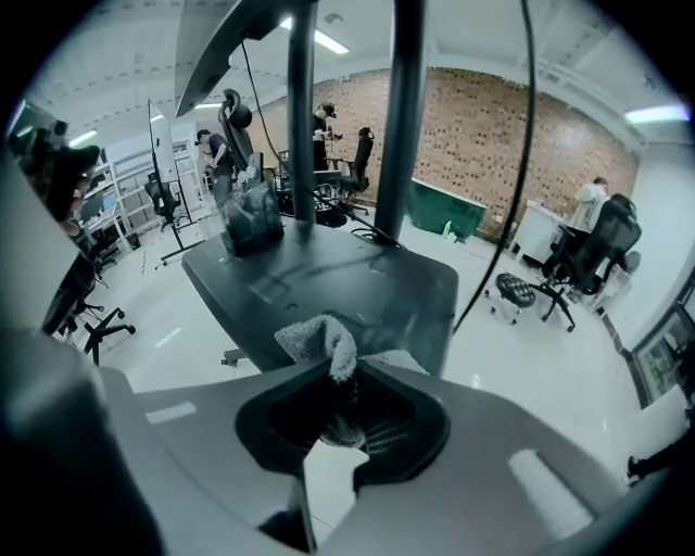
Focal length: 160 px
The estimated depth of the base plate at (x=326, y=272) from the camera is 19.3 centimetres.
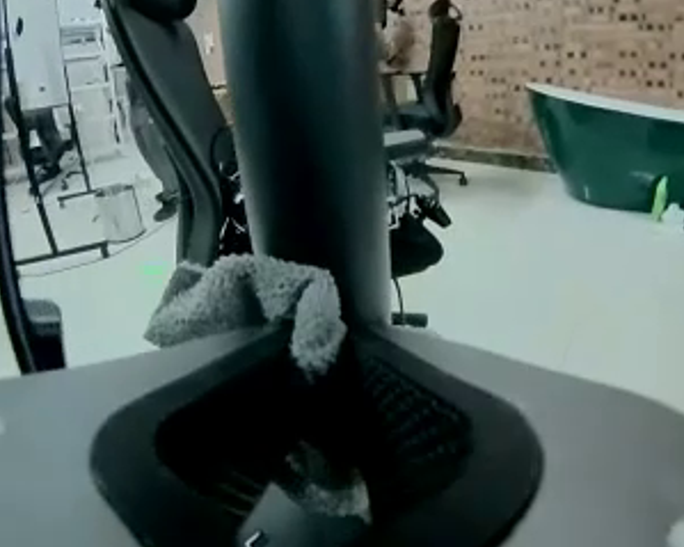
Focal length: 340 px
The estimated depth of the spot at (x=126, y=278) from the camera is 155.9 centimetres.
